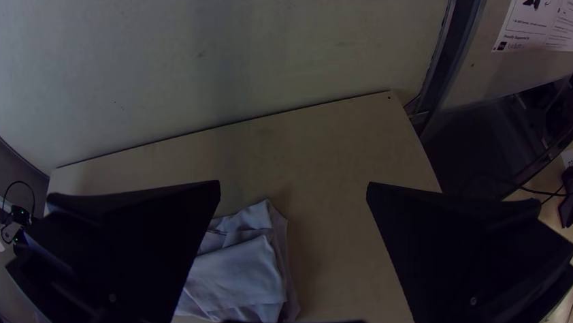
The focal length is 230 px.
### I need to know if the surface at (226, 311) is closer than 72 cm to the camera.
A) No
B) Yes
B) Yes

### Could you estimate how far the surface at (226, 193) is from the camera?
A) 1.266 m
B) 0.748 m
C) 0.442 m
C) 0.442 m

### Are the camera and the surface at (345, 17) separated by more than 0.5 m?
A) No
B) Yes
A) No

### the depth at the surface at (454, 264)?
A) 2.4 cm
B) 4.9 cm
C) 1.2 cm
B) 4.9 cm

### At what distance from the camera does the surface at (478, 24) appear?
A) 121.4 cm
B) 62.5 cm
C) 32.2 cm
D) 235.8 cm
C) 32.2 cm

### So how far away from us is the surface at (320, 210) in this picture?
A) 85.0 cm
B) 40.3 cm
B) 40.3 cm

